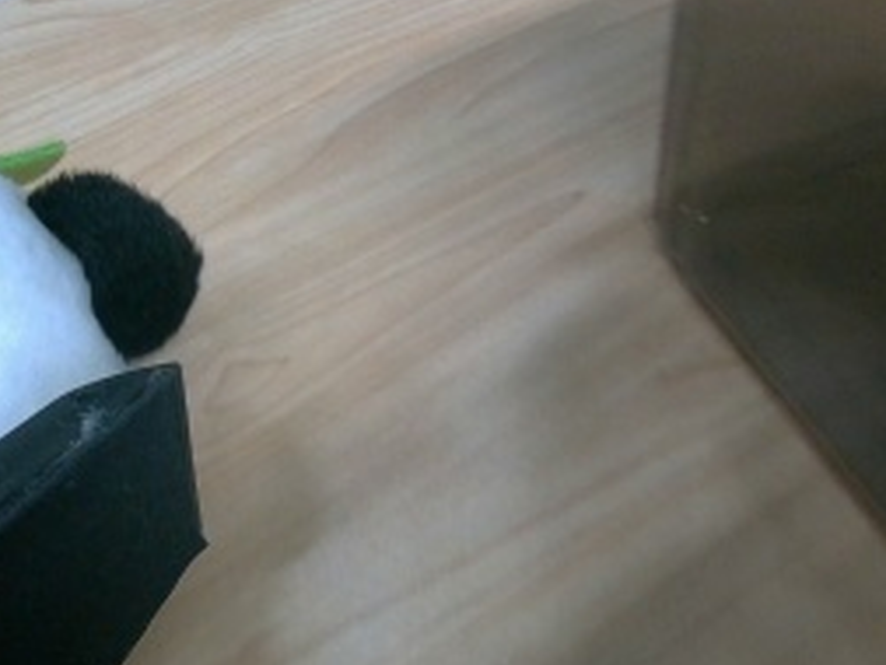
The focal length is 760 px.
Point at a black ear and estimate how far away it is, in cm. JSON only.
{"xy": [117, 257], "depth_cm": 11.5}
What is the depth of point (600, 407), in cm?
17.2
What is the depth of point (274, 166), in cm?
21.5
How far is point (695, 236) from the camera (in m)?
0.197
